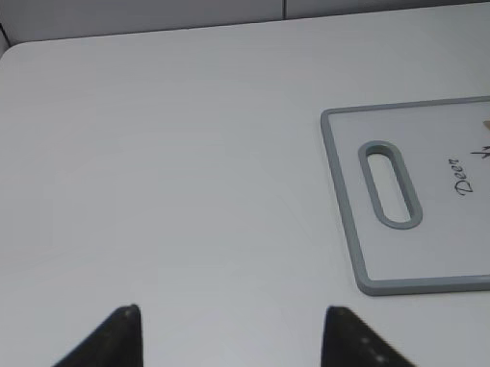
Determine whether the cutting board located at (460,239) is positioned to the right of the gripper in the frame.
yes
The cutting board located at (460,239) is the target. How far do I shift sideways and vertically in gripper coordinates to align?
19.4 centimeters to the right; 8.4 centimeters down
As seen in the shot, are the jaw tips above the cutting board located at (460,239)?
no
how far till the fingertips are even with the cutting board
26.3 centimeters
